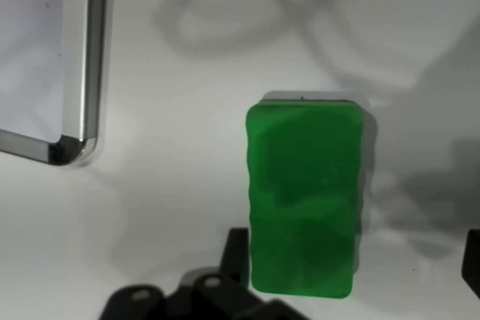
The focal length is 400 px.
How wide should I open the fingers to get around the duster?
I'd estimate 55 millimeters.

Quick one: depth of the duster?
The depth is 201 millimeters.

